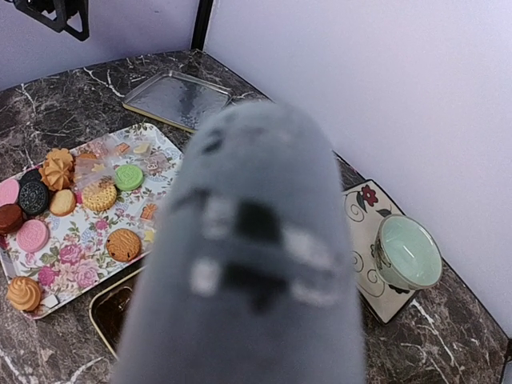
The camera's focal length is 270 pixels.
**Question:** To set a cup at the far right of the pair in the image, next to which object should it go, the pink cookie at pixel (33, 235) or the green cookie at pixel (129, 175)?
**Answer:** the green cookie

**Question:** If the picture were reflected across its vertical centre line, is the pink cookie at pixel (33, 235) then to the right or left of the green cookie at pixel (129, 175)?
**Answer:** right

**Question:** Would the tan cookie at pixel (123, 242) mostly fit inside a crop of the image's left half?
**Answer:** yes

